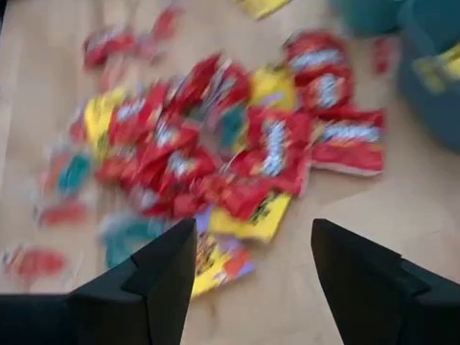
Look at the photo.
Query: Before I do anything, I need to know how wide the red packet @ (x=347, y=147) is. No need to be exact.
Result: Probably around 61 mm.
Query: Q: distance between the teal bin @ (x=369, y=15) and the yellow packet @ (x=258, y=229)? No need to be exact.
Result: approx 271 mm
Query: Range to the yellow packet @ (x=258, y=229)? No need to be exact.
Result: 260 mm, roughly.
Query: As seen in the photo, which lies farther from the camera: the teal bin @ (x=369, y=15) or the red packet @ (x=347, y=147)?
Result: The teal bin is the more distant one.
